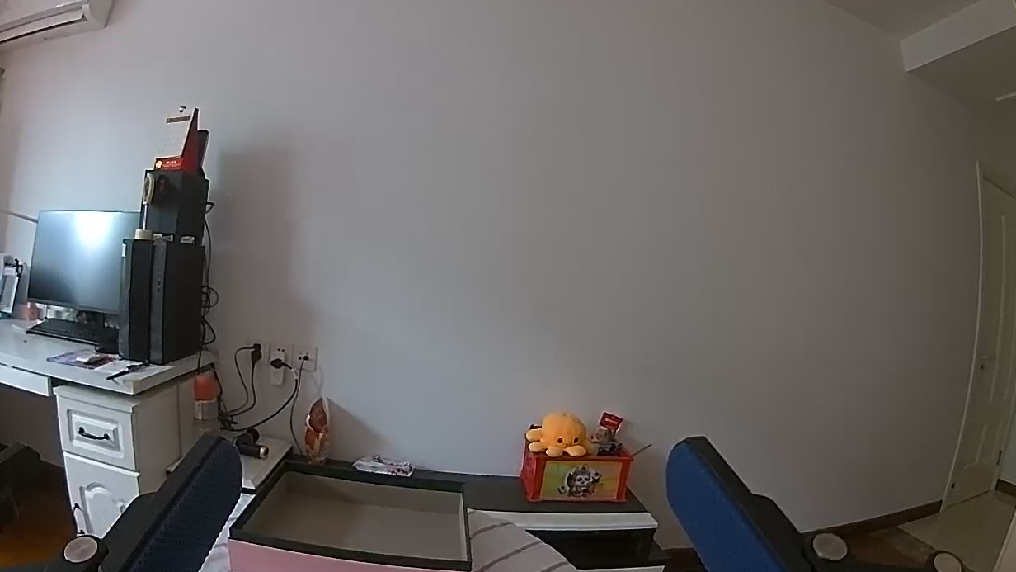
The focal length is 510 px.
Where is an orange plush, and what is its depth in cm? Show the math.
Location: (563, 432)
Endpoints: (526, 434), (588, 434)
Size in pixels = 588 - 526 = 62 px
Actual size ~ 19.4 cm
Distance from the camera = focal length * actual size / size in pixels = 510 * 19.4 / 62 = 159.6 cm
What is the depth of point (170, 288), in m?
1.340
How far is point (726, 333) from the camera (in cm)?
169.2
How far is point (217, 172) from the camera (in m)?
1.637
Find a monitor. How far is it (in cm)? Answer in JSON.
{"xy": [77, 247], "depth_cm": 146.3}
